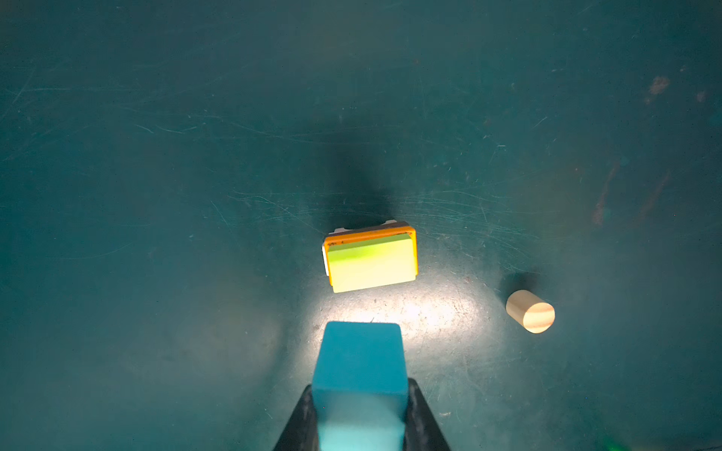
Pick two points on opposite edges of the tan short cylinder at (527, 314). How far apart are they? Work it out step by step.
Real size ~ 3.0 cm
Edges: (521, 324), (538, 297)
Size in the image = sqrt((538 - 521)**2 + (324 - 297)**2) = 32 px
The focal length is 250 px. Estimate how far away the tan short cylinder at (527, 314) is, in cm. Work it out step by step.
Distance from the camera = focal length * real size / size in the image = 250 * 3.0 / 32 = 23.4 cm
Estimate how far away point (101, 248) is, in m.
0.247
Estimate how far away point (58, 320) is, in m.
0.266
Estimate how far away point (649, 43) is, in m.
0.211
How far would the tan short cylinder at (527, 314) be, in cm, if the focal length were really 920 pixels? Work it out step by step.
Distance from the camera = focal length * real size / size in the image = 920 * 3.0 / 32 = 86.2 cm
